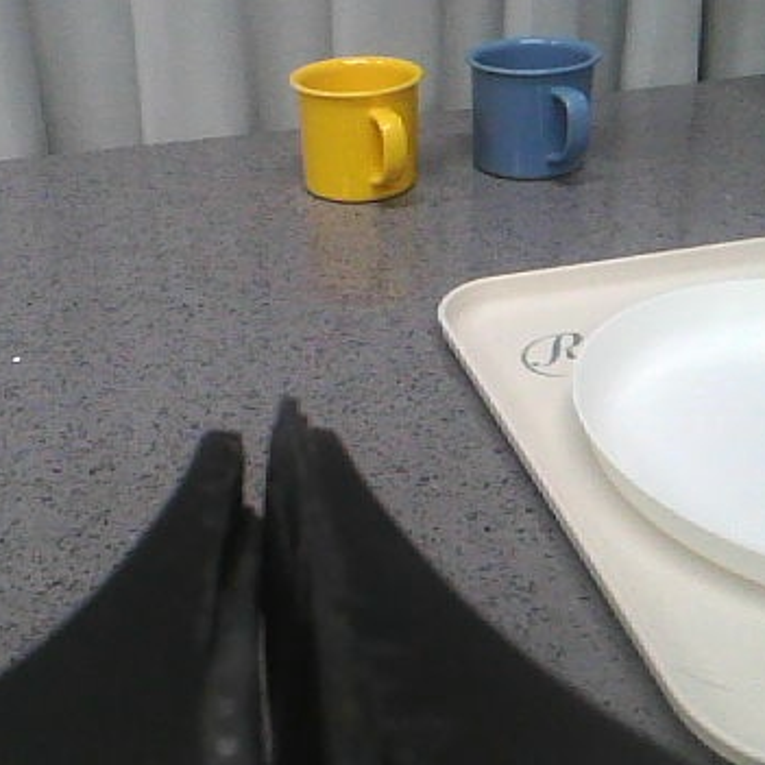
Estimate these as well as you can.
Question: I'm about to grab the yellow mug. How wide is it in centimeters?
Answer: Roughly 6.7 centimeters.

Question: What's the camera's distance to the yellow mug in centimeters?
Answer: Around 59.2 centimeters.

